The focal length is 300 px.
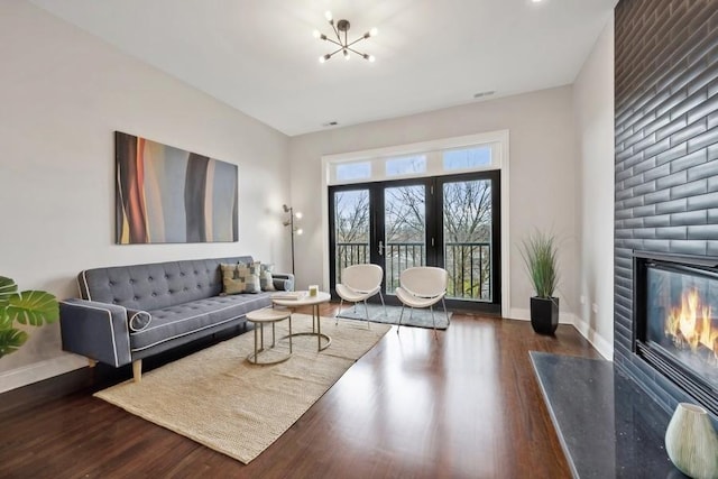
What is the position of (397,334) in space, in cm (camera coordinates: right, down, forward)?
(44, 110, 341)

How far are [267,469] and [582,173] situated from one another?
13.0 feet

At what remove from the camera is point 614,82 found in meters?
2.46

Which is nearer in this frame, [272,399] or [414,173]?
[272,399]

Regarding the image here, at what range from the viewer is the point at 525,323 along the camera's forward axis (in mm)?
3764

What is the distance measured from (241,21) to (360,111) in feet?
6.99

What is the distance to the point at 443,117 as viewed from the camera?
431cm

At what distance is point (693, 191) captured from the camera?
5.13 ft

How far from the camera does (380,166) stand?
4.82 m

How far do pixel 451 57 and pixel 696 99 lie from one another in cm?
209

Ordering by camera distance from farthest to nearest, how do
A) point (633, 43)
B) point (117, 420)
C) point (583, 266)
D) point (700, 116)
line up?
point (583, 266) → point (633, 43) → point (117, 420) → point (700, 116)

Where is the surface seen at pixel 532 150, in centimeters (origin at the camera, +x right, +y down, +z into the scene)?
(225, -115, 385)

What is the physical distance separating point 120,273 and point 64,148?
3.81ft

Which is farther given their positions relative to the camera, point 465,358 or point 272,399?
point 465,358

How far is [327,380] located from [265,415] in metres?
0.56

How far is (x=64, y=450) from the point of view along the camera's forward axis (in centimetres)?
159

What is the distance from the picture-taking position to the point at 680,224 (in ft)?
5.46

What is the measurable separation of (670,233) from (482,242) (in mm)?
2484

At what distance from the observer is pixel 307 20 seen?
255 cm

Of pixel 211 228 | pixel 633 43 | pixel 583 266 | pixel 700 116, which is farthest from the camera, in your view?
pixel 211 228

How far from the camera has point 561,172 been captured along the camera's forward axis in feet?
12.2

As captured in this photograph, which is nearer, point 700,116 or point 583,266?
point 700,116

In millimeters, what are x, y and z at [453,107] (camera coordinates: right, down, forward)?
(1357, -1895, 4250)
